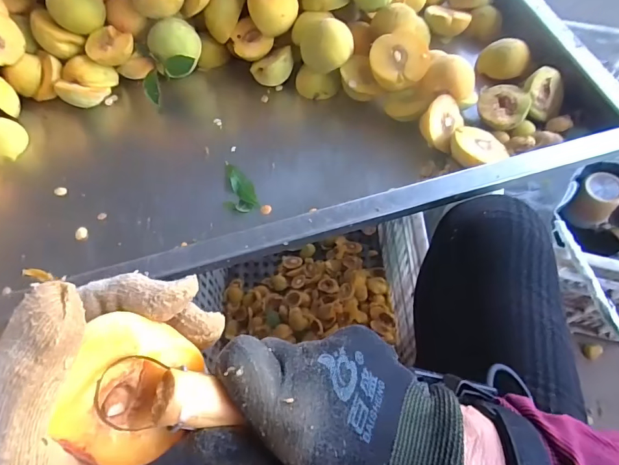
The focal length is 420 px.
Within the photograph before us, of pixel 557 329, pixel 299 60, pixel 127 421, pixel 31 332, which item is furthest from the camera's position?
pixel 299 60

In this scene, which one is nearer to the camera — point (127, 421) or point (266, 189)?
point (127, 421)

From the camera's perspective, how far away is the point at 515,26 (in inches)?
23.39

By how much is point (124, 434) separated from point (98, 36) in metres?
0.54

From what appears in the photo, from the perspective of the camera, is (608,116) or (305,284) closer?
(608,116)

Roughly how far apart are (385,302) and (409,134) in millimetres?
355

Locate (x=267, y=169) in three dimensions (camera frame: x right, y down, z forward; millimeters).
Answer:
(-51, -77, 508)

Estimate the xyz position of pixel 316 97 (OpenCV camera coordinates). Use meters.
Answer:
(0.010, -0.182, 0.562)

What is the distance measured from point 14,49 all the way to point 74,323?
52.9 centimetres

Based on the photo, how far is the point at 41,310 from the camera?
0.15 m

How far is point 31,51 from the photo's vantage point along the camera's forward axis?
1.807 ft

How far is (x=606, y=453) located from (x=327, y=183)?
1.174ft

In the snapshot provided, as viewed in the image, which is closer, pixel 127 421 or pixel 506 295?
pixel 127 421

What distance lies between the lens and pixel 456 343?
395mm

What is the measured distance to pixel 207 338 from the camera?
0.644ft

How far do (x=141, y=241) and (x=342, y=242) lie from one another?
0.49 metres

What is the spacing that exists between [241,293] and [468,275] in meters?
0.53

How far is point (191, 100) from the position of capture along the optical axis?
1.970 feet

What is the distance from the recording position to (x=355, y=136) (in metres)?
0.60

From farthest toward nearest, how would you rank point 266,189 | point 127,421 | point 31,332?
point 266,189
point 127,421
point 31,332

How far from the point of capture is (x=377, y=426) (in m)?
0.18

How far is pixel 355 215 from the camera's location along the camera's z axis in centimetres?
41.3

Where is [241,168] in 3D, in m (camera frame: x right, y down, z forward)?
(-0.082, -0.077, 0.502)
